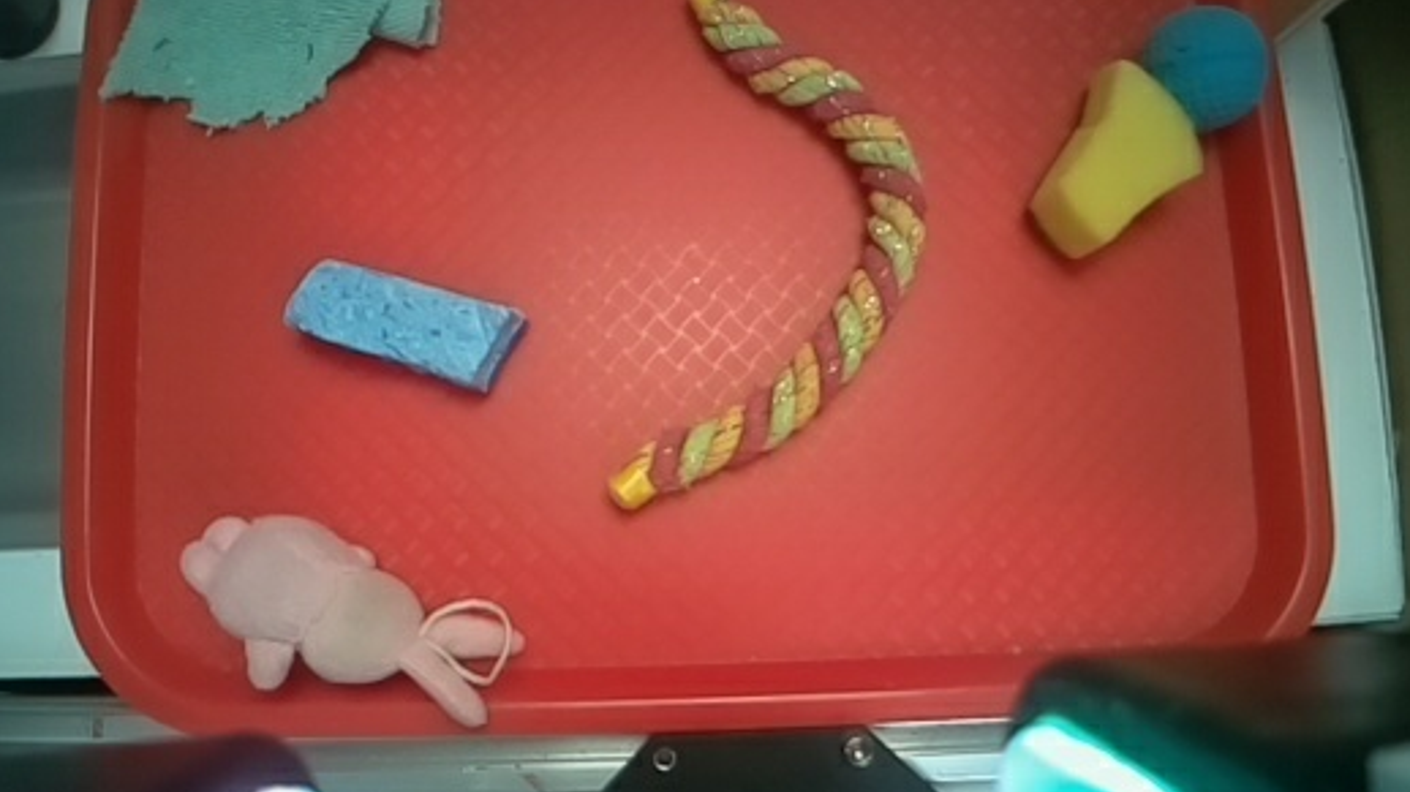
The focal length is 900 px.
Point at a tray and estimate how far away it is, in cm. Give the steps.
Location: (1057, 493)
Edge pixels: (69, 308), (1301, 254)
Size in pixels = √((1301 - 69)² + (308 - 254)²) = 1233 px
True size ≈ 40.3 cm
Distance from the camera = focal length · true size / size in pixels = 900 · 40.3 / 1233 = 29.4 cm
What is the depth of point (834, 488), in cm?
28.7
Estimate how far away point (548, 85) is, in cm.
29.8
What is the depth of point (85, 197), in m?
0.282
